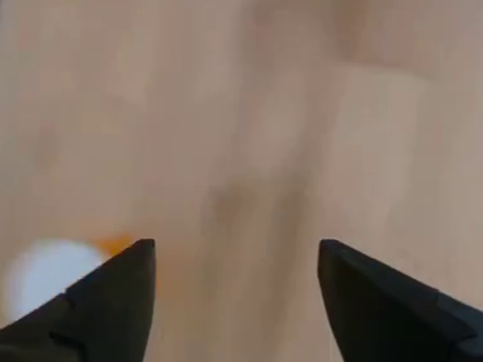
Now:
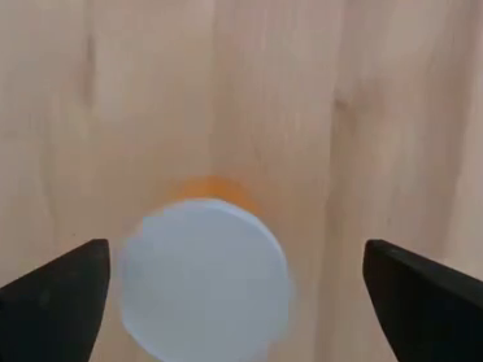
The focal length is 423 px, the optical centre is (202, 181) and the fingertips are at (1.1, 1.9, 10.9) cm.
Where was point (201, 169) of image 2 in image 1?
[114, 231]
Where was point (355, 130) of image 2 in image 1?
[222, 215]
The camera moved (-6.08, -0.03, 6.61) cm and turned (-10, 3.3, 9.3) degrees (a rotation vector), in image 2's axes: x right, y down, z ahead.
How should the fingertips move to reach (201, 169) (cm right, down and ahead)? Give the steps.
Match in image 1: (114, 231)
Lens distortion: small
Corrected for the turn = (114, 231) rotated by (10, -3.3, -9.3) degrees = (92, 173)
Shift in x = 92 - 201 = -109 px
Pixels from centre = 92 - 202 = -110 px
Depth = (focal length * move right - pixels from centre * move ahead) / shift = (423 * (-6.08) - (-110) * 6.61) / (-109) = (-2571.84 - (-727.1)) / (-109) = -1844.74 / (-109) = 16.9 cm
Right of the camera = (x - centre x) * depth / focal length = (201 - 202) * 16.9 / 423 = 0.0 cm
Down from the camera = (y - centre y) * depth / focal length = (169 - 181) * 16.9 / 423 = -0.5 cm
From the fingertips = (right, down, depth) - fingertips = (0.0, -0.5, 16.9) - (1.1, 1.9, 10.9) = (-1.1, -2.4, 6.0) cm
Would closing now pinch that exact spot? no
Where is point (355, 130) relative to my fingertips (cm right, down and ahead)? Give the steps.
Match in image 1: (222, 215)
Lens distortion: small
Corrected for the turn = (222, 215) rotated by (10, -3.3, -9.3) degrees = (197, 140)
Shift in x = 197 - 355 = -158 px
Pixels from centre = 197 - 202 = -5 px
Depth = (focal length * move right - pixels from centre * move ahead) / shift = (423 * (-6.08) - (-5) * 6.61) / (-158) = (-2571.84 - (-33.05)) / (-158) = -2538.79 / (-158) = 16.1 cm
Right of the camera = (x - centre x) * depth / focal length = (355 - 202) * 16.1 / 423 = 5.8 cm
Down from the camera = (y - centre y) * depth / focal length = (130 - 181) * 16.1 / 423 = -1.9 cm
From the fingertips = (right, down, depth) - fingertips = (5.8, -1.9, 16.1) - (1.1, 1.9, 10.9) = (4.7, -3.8, 5.2) cm
Would closing now pinch that exact spot? no
